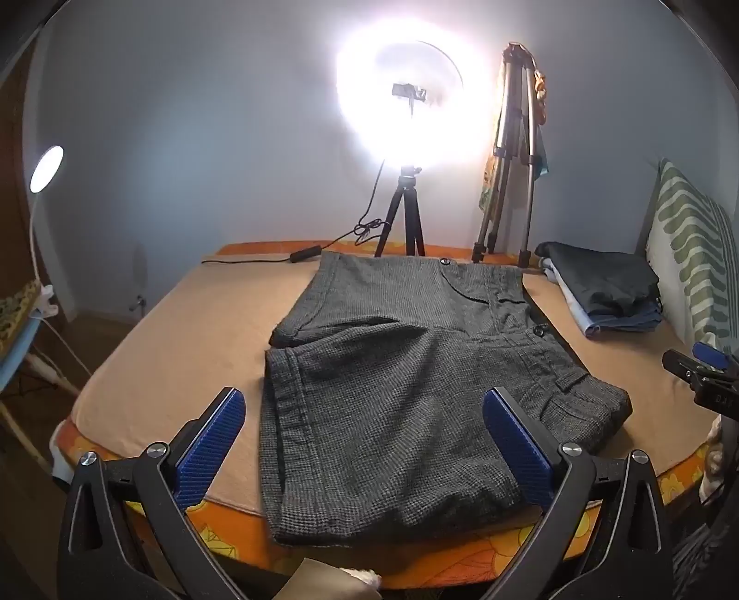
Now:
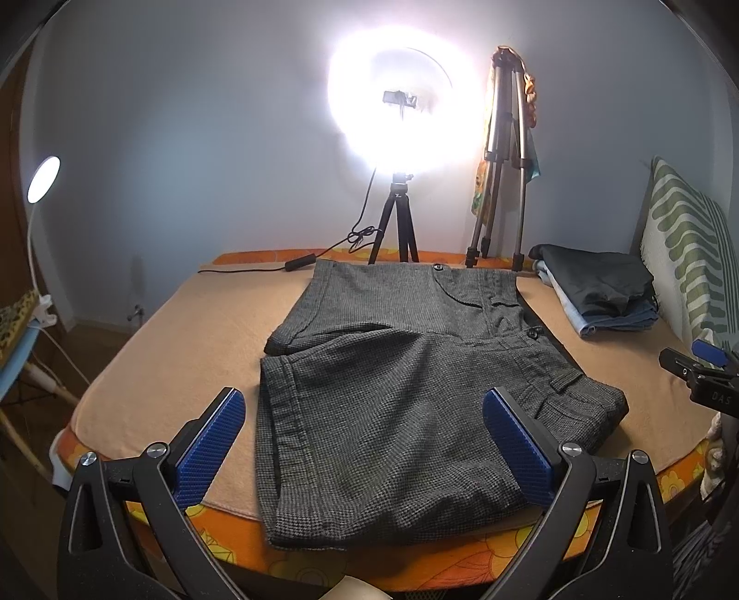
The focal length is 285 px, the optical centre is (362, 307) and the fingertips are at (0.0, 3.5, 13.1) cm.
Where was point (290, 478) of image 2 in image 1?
[295, 474]
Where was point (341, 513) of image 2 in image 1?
[347, 509]
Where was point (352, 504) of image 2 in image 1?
[358, 500]
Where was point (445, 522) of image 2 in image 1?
[450, 520]
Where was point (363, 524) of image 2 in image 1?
[369, 521]
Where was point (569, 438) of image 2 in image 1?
[573, 438]
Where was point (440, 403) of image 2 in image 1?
[447, 399]
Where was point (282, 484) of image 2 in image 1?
[286, 479]
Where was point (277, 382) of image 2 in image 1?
[282, 375]
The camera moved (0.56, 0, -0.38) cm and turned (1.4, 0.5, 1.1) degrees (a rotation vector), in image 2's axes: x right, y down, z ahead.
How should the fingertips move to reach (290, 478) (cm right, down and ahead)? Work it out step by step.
Match in image 1: (295, 474)
Lens distortion: too large to triangulate
Depth by eye ≈ 20.1 cm
Right of the camera ≈ -6.0 cm
Down from the camera ≈ 14.3 cm
From the fingertips = (right, down, depth) - fingertips = (-6.0, 14.3, 20.1) - (0.0, 3.5, 13.1) = (-6.0, 10.8, 7.0) cm
Between the fingers? no
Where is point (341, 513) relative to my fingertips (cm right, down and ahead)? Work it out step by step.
Match in image 1: (347, 509)
Lens distortion: too large to triangulate
Depth by eye ≈ 16.0 cm
Right of the camera ≈ -1.5 cm
Down from the camera ≈ 14.3 cm
From the fingertips = (right, down, depth) - fingertips = (-1.5, 14.3, 16.0) - (0.0, 3.5, 13.1) = (-1.5, 10.8, 2.9) cm
Between the fingers? no
